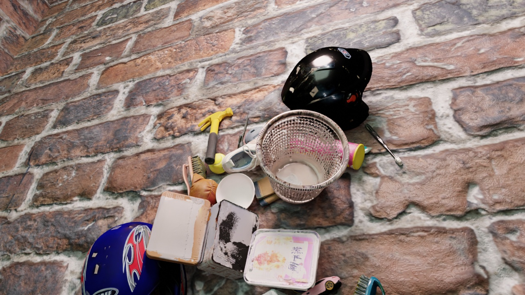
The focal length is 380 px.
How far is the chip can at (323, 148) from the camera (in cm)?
108.5
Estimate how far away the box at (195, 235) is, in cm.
96.2
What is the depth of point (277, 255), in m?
0.852
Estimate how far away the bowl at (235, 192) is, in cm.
110.2
